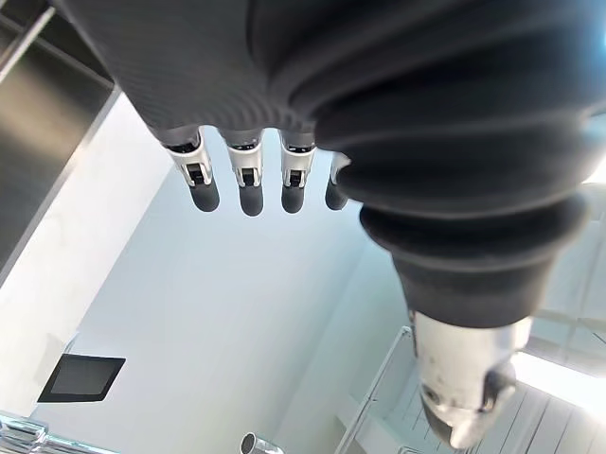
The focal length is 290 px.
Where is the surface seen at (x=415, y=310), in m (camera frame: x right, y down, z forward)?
(0.032, 0.023, 0.090)

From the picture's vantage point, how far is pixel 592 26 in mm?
38

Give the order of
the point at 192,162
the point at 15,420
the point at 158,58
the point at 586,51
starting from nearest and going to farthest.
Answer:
1. the point at 586,51
2. the point at 158,58
3. the point at 192,162
4. the point at 15,420

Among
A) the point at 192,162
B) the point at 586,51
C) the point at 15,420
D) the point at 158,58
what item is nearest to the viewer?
the point at 586,51

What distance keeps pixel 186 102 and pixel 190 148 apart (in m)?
0.048

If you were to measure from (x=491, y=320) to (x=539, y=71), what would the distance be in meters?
0.057

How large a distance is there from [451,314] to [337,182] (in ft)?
0.153

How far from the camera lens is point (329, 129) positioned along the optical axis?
2.45 inches

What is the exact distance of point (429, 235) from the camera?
0.064m

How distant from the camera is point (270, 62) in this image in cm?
5.8

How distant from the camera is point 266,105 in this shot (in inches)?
2.83

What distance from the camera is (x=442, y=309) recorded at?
0.077 metres

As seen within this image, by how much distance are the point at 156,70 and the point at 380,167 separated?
55 millimetres

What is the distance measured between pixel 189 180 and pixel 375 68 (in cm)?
11.4

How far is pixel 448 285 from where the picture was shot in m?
0.070

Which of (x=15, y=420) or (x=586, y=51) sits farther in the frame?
(x=15, y=420)

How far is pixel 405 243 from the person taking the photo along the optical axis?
6.6 centimetres

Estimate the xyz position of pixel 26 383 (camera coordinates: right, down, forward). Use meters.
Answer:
(-0.770, 0.399, 0.761)

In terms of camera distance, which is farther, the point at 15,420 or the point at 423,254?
the point at 15,420

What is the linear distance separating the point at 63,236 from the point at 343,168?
2.330 ft

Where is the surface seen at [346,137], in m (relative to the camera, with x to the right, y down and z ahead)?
(0.007, -0.021, 0.060)

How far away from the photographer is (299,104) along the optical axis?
6.4cm
